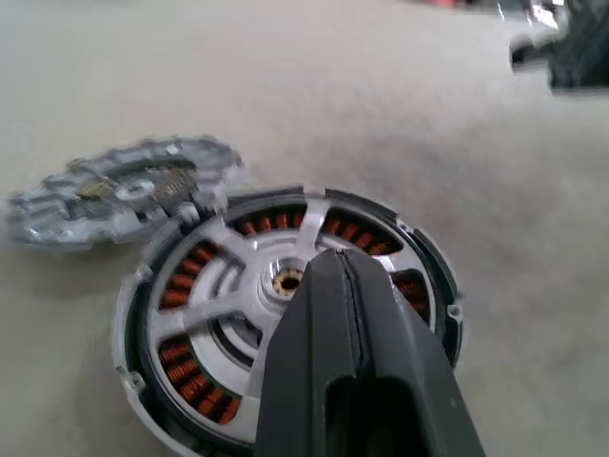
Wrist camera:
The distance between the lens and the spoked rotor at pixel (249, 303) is 11.0 centimetres.
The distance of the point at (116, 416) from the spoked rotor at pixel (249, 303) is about 5.3 centimetres.
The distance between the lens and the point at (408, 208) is 18.5 centimetres.
